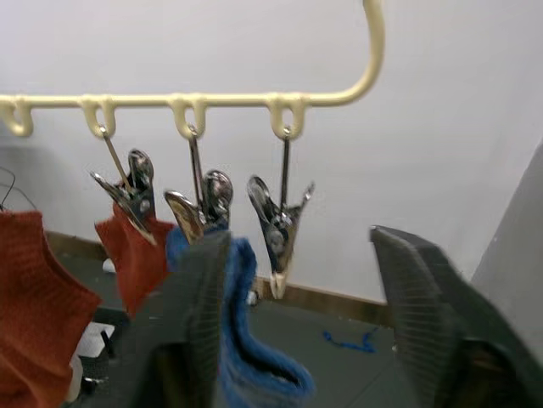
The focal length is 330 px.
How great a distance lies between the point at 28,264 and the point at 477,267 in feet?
3.174

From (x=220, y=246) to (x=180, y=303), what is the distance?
2.2 cm

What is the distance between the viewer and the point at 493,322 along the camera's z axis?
63 millimetres

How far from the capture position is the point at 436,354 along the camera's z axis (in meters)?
0.067

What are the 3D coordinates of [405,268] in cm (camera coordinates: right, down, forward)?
(3.3, 1.6, 8.2)

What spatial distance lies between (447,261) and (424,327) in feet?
0.054

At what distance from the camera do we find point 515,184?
2.497ft

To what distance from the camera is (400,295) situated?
8.3cm

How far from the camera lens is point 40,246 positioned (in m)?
0.211

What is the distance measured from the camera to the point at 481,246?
2.834 feet

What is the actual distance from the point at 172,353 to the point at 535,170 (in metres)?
0.830

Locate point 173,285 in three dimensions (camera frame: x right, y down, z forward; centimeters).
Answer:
(-2.1, 1.8, 7.2)

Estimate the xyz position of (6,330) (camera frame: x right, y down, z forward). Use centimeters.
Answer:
(-17.0, 8.1, 20.8)

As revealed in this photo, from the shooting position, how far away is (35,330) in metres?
0.217

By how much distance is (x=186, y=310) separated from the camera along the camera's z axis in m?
0.065

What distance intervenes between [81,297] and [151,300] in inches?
8.04

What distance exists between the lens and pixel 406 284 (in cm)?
8.0

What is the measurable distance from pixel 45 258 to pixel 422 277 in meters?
0.233
